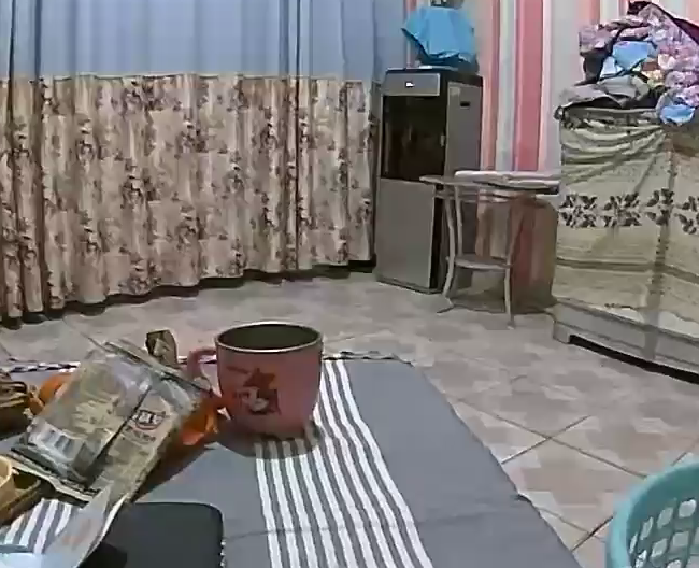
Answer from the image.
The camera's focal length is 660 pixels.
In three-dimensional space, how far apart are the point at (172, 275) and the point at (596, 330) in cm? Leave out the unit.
176
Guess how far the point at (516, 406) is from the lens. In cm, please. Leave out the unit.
177
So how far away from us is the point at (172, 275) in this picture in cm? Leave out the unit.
283
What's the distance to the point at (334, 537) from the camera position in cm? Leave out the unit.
35
